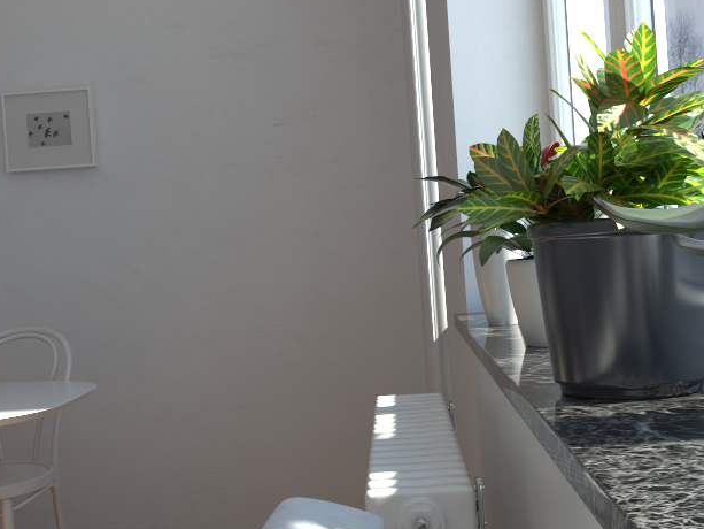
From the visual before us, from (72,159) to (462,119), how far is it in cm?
165

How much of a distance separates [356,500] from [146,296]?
1.01m

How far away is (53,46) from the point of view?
353cm

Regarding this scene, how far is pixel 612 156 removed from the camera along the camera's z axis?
3.34ft

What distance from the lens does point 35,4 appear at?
353 cm

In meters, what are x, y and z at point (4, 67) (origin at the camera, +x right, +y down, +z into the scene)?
(-1.22, -0.69, 3.54)

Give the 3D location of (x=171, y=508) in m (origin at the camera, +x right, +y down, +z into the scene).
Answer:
(-0.63, 0.85, 3.54)

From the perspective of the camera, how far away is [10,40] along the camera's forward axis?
3.53m

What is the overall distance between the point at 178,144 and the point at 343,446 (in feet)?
3.90

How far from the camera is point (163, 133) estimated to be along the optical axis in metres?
3.52

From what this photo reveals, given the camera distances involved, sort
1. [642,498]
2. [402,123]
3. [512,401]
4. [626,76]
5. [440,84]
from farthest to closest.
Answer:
[402,123], [440,84], [512,401], [626,76], [642,498]

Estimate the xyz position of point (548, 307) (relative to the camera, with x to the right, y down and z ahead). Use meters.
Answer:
(0.21, 0.05, 1.08)

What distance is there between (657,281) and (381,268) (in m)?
2.50

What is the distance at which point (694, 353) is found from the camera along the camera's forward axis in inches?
40.6

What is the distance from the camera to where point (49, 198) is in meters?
3.54

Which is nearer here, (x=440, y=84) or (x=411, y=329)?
(x=440, y=84)

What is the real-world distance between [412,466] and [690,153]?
2.22ft

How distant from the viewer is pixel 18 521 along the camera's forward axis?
3567 millimetres

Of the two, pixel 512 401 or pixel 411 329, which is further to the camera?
pixel 411 329

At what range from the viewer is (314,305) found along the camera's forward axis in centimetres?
351

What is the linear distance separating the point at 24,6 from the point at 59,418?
57.9 inches

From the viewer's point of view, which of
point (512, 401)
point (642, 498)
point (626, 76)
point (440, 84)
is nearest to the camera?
point (642, 498)

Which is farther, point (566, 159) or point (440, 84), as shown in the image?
point (440, 84)
